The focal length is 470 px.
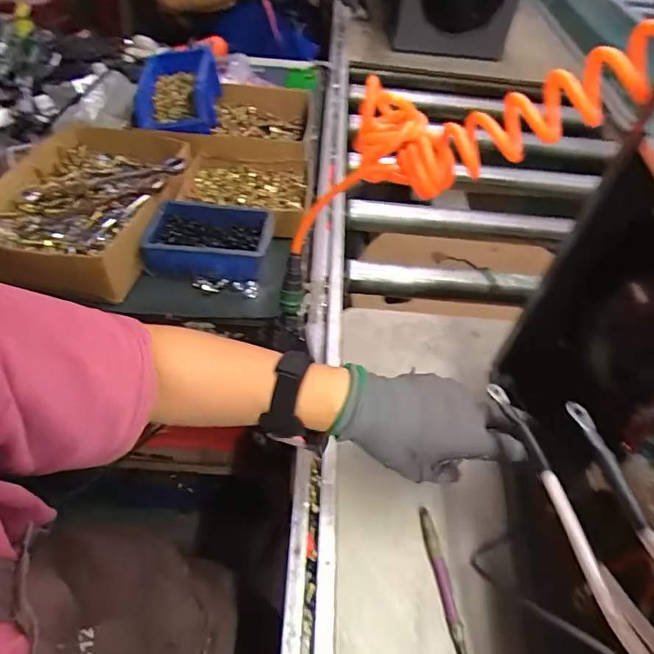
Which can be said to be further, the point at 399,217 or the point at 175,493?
the point at 175,493

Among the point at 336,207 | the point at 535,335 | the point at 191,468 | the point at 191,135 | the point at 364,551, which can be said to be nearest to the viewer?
the point at 364,551

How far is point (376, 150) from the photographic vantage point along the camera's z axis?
39.1cm

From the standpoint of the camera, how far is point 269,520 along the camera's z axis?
107.3 cm

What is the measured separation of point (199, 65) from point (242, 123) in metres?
0.100

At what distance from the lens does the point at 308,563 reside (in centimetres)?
40.5

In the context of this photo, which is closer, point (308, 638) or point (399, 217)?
point (308, 638)

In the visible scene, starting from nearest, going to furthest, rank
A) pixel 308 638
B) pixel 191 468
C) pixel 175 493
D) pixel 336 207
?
pixel 308 638
pixel 336 207
pixel 191 468
pixel 175 493

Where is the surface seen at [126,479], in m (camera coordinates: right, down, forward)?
(-0.457, 0.348, 1.071)

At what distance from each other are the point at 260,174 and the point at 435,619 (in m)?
0.582

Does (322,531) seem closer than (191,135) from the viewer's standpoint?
Yes

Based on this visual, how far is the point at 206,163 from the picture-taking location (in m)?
0.673

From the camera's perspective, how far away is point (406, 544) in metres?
0.417

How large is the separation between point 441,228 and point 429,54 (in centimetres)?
67.2

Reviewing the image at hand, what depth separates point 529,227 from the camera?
772mm

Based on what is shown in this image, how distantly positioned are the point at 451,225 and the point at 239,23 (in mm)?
754

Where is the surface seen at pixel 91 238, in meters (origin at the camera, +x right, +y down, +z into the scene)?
(-0.279, -0.105, 0.558)

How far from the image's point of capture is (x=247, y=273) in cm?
54.7

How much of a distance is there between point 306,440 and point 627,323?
295 mm

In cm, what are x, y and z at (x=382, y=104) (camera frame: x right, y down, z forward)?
(4.7, -19.0, 40.2)

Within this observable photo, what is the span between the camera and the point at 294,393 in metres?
0.356

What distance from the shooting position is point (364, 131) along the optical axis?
384mm
